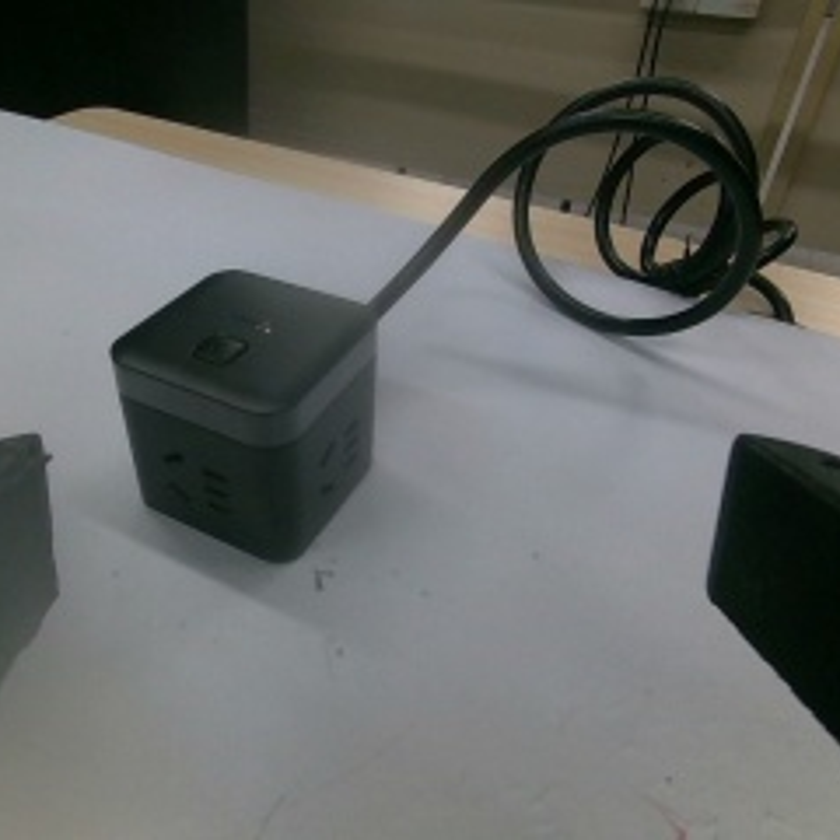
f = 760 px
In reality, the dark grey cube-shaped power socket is seven centimetres wide.
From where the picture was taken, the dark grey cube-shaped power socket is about twenty centimetres away.
